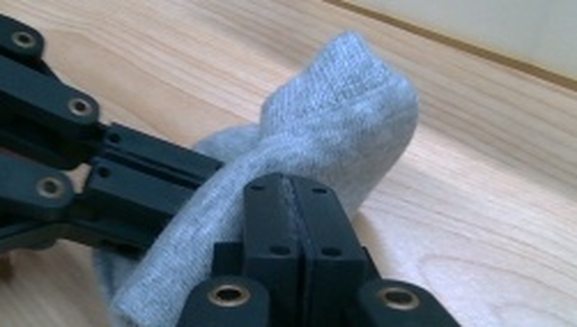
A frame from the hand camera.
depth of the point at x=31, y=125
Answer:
11.8 cm
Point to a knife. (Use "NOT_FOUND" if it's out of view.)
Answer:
NOT_FOUND
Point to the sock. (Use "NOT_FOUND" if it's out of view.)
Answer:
x=332, y=107
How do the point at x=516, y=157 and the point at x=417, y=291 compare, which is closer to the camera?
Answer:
The point at x=417, y=291
